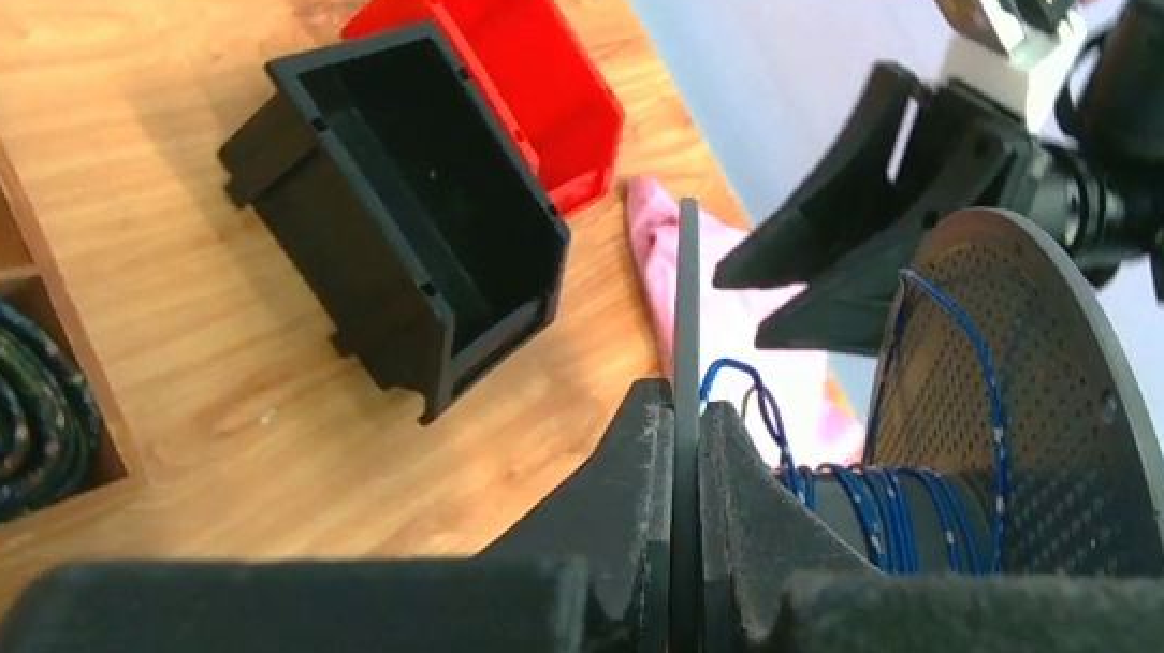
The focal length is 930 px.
- Which way, right or left, should the black plastic bin located at column 391, row 263 be pushed, as seen from the camera, to bring it to the middle of the picture?
- right
- Where would the black plastic bin located at column 391, row 263 land, bottom or top, once the image is given a quarter-turn counterclockwise?
- bottom
